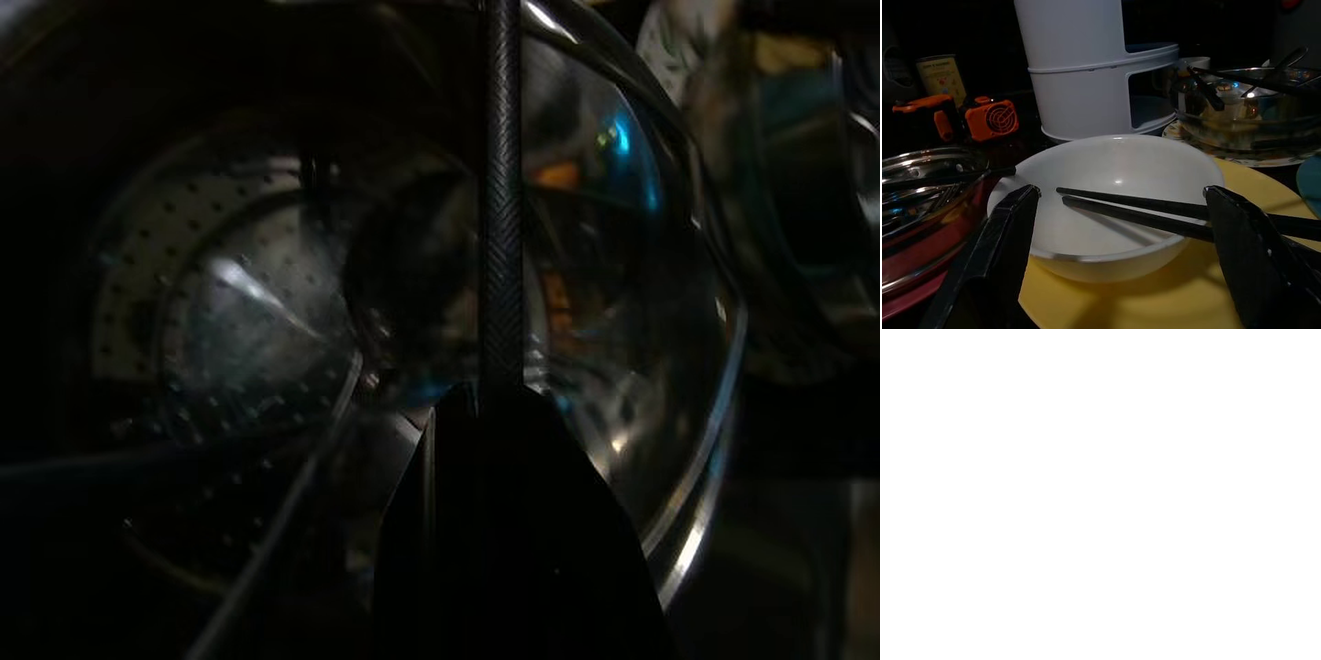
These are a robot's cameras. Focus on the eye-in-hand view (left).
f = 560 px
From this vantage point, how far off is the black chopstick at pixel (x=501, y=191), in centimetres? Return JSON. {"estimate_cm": 9.2}
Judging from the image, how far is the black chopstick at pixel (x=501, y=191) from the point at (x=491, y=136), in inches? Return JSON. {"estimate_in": 0.4}
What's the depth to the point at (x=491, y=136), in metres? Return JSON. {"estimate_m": 0.093}
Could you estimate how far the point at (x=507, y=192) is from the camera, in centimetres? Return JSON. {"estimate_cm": 9.2}
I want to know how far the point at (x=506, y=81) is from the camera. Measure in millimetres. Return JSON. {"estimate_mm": 93}
